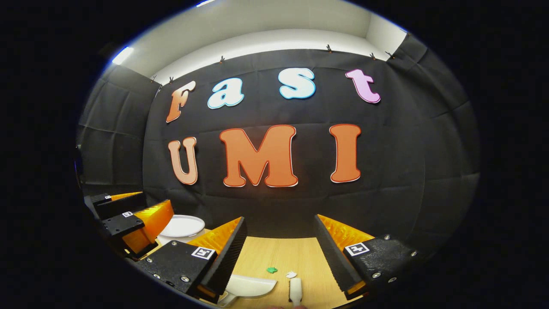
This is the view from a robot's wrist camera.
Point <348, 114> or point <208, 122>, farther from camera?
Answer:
point <208, 122>
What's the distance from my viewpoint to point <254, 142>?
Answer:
approximately 23.6 inches
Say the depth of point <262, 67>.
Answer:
approximately 23.1 inches
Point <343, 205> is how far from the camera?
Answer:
approximately 22.0 inches
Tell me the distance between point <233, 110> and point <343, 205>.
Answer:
approximately 29.1 inches
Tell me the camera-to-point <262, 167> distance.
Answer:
approximately 23.3 inches
